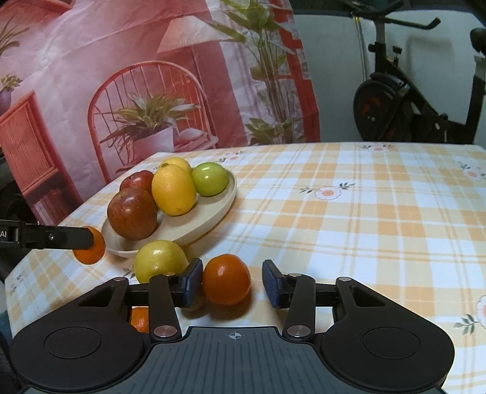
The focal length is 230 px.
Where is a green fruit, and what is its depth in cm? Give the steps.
Location: (210, 177)
Edges: (205, 162), (217, 194)
Size in pixels = √((217 - 205)² + (194 - 162)²) = 34 px
Physical size ≈ 4.5 cm
Distance from the camera = focal length × physical size / size in pixels = 230 × 4.5 / 34 = 30.4 cm
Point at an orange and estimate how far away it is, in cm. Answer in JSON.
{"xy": [227, 282], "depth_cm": 14.1}
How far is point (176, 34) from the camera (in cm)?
56.6
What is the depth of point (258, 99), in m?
0.79
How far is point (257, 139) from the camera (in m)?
0.86
